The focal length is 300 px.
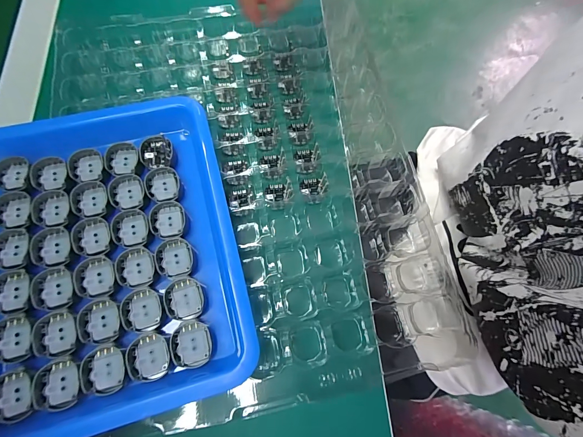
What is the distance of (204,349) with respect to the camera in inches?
7.60

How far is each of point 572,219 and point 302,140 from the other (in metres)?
0.233

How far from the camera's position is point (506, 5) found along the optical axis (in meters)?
1.343

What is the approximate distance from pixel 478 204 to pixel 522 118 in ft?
0.283

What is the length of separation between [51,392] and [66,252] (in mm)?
87

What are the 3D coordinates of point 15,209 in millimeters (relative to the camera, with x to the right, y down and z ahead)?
(-201, -7, 218)

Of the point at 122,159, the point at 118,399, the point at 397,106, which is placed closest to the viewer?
the point at 118,399

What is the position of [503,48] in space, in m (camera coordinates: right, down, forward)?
(0.903, -0.722, 1.273)

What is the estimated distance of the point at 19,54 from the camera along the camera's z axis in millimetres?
347

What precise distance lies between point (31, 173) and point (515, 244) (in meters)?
0.417

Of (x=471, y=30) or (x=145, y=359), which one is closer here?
(x=145, y=359)

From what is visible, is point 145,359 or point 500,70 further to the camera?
point 500,70

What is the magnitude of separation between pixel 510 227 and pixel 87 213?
36.7 cm

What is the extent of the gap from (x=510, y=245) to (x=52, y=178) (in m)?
0.403

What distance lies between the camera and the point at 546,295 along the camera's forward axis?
239mm

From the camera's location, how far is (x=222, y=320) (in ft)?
0.683

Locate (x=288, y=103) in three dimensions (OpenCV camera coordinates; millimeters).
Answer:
(-3, -116, 302)

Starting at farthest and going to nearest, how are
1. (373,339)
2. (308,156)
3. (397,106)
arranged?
(397,106)
(308,156)
(373,339)

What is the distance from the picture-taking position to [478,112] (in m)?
1.195

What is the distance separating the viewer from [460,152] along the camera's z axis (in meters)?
0.329

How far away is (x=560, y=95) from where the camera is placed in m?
0.221

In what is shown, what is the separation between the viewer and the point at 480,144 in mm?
297

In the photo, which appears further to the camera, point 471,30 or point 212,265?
point 471,30
